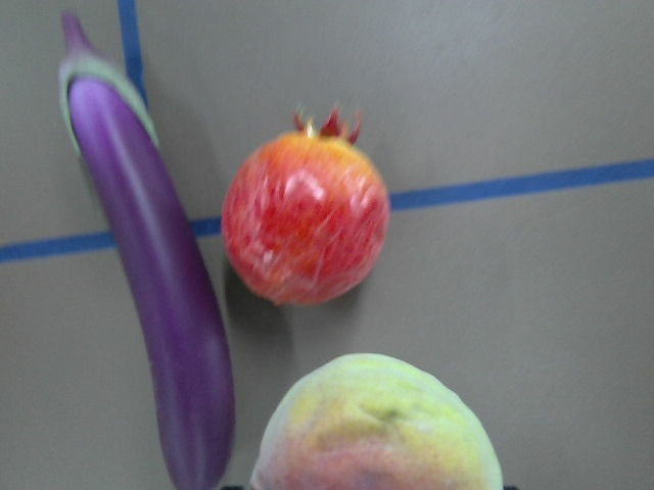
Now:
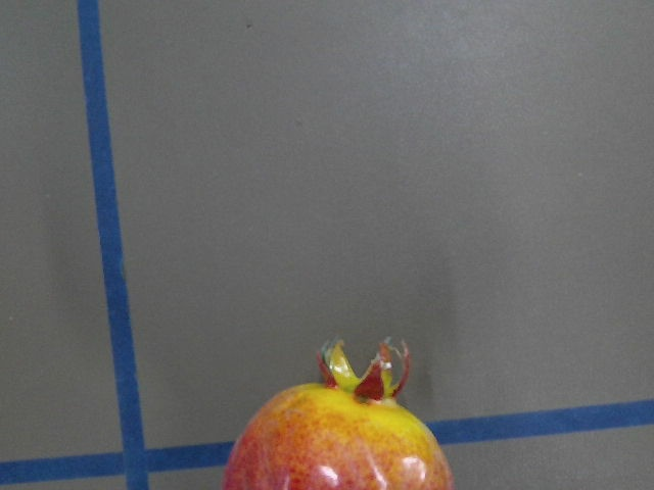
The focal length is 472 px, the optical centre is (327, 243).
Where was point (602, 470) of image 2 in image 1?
[506, 226]
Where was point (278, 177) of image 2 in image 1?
out of view
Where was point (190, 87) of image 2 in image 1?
out of view
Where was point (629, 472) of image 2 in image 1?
[527, 228]
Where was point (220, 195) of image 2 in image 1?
out of view
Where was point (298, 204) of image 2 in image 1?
out of view
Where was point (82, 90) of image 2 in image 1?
out of view
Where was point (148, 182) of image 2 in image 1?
out of view
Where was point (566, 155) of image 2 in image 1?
out of view
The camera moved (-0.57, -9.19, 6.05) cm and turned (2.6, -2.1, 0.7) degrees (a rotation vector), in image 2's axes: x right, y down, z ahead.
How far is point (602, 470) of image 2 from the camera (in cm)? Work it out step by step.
Match in image 1: (506, 226)
Lens distortion: small
Corrected for the turn = (506, 226) rotated by (-2.6, 2.1, -0.7) degrees = (526, 245)
Disparity in y = 245 − 470 = -225 px
Pixels from centre = 245 − 243 = 2 px
Depth = (focal length × move down − pixels from centre × move ahead) ÷ disparity = (472 × (-9.19) − 2 × 6.05) ÷ (-225) = (-4337.68 − 12.1) ÷ (-225) = -4349.78 ÷ (-225) = 19.3 cm
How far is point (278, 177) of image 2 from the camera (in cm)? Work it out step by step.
Match in image 1: out of view, so can't triangulate
Depth by eye ≈ 20.9 cm
